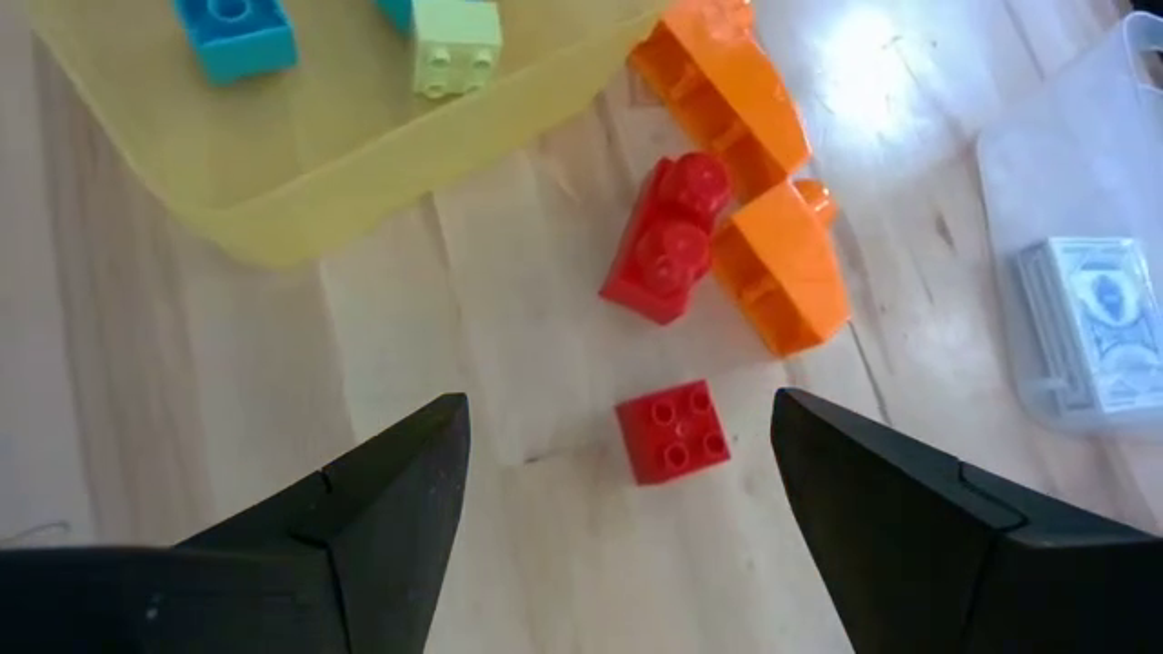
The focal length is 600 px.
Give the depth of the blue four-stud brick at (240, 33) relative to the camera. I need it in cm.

20.0 centimetres

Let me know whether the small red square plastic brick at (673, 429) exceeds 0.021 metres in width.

yes

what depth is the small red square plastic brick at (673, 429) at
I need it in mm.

215 millimetres

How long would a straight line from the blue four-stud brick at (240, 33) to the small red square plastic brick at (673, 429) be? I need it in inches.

8.0 inches

